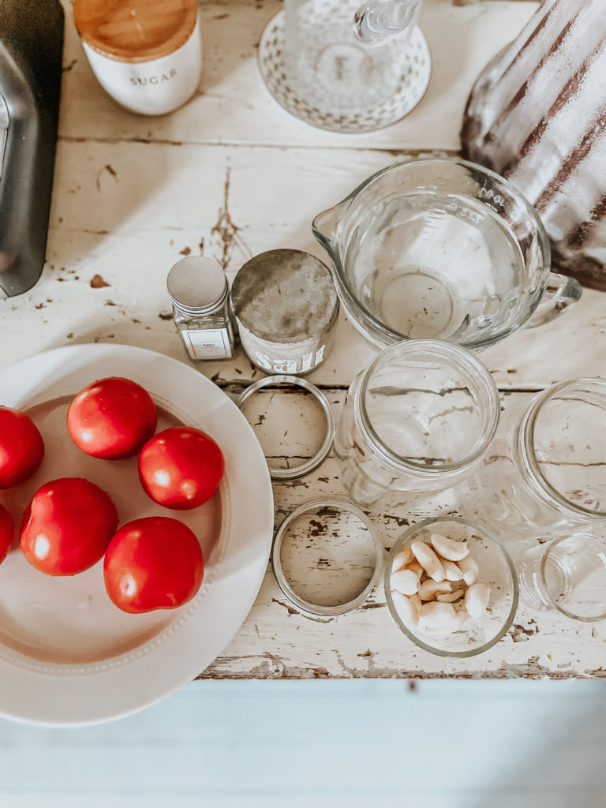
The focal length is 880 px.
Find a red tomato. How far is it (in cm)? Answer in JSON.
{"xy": [67, 526], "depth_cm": 53.3}
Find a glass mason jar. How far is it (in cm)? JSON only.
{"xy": [415, 422], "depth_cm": 61.8}
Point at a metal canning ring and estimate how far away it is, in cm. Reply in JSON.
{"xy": [327, 412], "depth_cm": 61.9}
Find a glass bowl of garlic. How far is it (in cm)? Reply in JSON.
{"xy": [451, 587], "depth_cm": 58.4}
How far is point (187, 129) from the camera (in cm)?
66.9
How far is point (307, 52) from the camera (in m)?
0.677
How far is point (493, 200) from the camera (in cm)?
58.8
